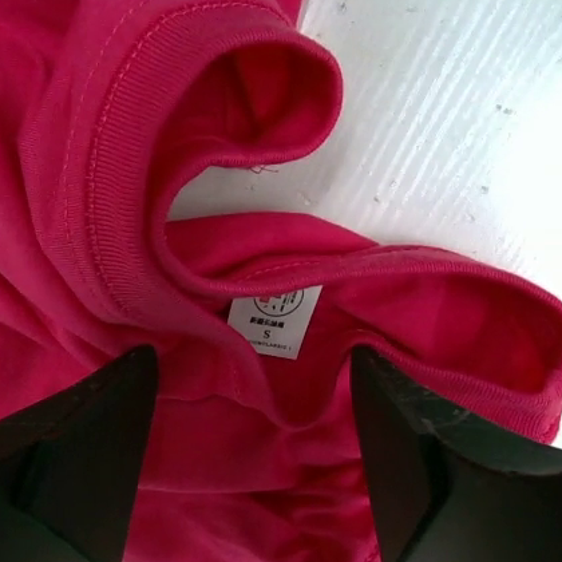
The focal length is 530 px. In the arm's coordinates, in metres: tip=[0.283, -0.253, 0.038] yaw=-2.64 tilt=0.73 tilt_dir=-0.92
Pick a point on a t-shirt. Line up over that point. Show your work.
T-shirt: at (30, 115)
Where the gripper would land: (249, 357)
Gap right in the picture ≈ -0.049 m
Gap up in the picture ≈ 0.065 m
Picture right, in the arm's axes = (cos(yaw), sin(yaw)) = (cos(-2.64), sin(-2.64)) = (-0.877, -0.481)
Picture up, in the arm's axes = (-sin(yaw), cos(yaw)) = (0.481, -0.877)
Move = gap right * picture right + gap up * picture up = -0.049 * (-0.877, -0.481) + 0.065 * (0.481, -0.877) = (0.074, -0.033) m
New position = tip + move = (0.283, -0.253) + (0.074, -0.033) = (0.357, -0.286) m
Length of the move = sqrt(0.074^2 + (-0.033)^2) = 0.081 m
Already lined up (within 0.02 m)? 0.081 >= 0.02, so no
